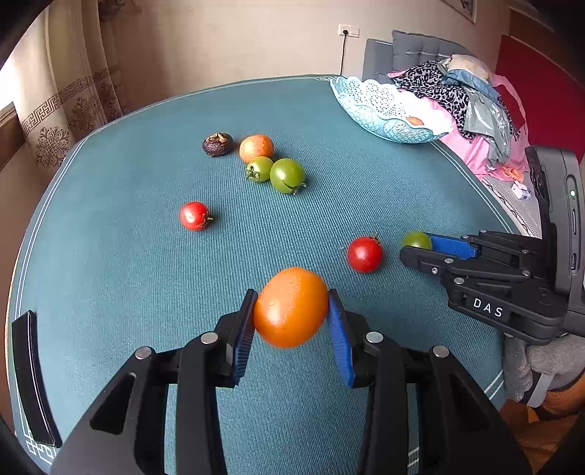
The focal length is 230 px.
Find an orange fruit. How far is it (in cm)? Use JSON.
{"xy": [291, 307], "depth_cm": 9.7}
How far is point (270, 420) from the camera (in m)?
0.112
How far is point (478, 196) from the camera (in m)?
0.246
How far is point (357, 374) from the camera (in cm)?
6.4
